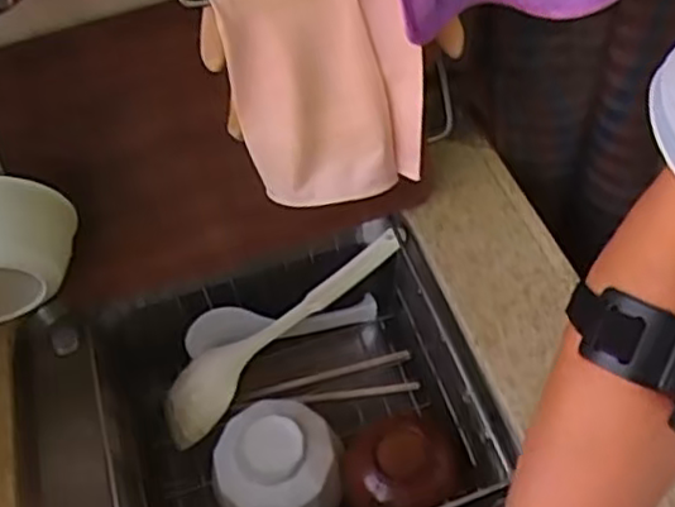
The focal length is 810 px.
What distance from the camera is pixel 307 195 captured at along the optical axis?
0.621m

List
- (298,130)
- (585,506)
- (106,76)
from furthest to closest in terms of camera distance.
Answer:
(106,76) → (298,130) → (585,506)

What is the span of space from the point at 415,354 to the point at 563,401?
434 mm

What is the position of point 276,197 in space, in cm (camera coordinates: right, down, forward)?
(-4.8, -4.4, 63.8)

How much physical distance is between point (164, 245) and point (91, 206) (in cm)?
7.2

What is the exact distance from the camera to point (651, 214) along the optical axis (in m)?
0.372

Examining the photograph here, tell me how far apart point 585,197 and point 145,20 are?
1.579 ft

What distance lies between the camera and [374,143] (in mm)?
612

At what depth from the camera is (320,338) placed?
847 millimetres

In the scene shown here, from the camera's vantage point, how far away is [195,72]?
0.703 m

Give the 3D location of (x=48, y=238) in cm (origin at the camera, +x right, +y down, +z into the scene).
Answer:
(-22.2, -1.2, 62.7)

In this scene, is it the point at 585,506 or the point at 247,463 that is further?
the point at 247,463

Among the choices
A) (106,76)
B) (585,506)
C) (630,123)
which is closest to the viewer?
(585,506)

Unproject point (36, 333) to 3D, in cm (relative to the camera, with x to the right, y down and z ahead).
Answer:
(-27.7, 7.3, 75.8)

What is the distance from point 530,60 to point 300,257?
0.962 feet

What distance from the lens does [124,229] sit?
71.4cm

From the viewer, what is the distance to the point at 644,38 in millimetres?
702

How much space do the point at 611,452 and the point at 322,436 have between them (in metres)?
0.388

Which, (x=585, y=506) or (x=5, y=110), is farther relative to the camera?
(x=5, y=110)

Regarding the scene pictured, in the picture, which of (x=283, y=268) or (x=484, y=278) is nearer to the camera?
(x=484, y=278)

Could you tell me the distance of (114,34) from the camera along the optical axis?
26.50 inches

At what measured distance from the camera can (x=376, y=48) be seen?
56.9 cm

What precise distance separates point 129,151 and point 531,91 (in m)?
0.376
